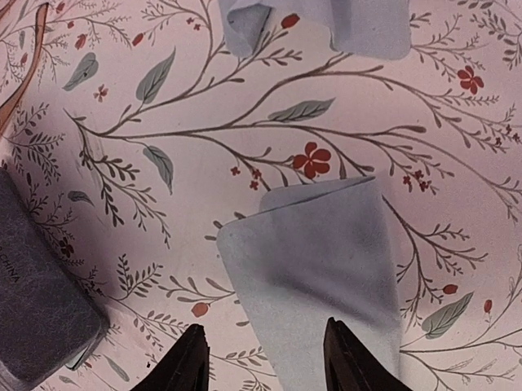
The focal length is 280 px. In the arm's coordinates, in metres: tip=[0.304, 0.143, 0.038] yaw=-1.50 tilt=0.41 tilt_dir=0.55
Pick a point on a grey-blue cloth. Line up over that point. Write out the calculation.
Grey-blue cloth: pixel (307, 261)
Spot straight below the gripper: (279, 297)
Gap right in the picture ≈ 0.013 m
Gap up in the picture ≈ 0.019 m
Picture right, in the arm's axes = (cos(yaw), sin(yaw)) = (cos(-1.50), sin(-1.50)) = (0.071, -0.997)
Picture up, in the arm's axes = (-sin(yaw), cos(yaw)) = (0.997, 0.071)
Move = gap right × picture right + gap up × picture up = 0.013 × (0.071, -0.997) + 0.019 × (0.997, 0.071) = (0.020, -0.012) m
Goal = tip + move = (0.304, 0.143) + (0.020, -0.012) = (0.324, 0.131) m
Length of the move = √(0.020² + (-0.012)²) = 0.023 m
Lined up before moving (within 0.02 m)? 0.023 ≥ 0.02, so no
